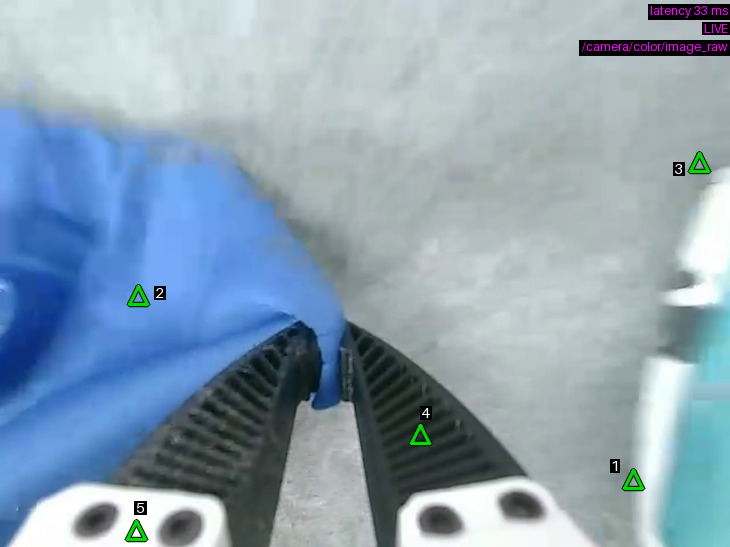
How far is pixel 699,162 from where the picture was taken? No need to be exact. 0.17 m
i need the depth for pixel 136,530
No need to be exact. 0.07 m
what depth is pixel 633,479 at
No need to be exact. 0.21 m
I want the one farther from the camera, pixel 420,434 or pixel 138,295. pixel 138,295
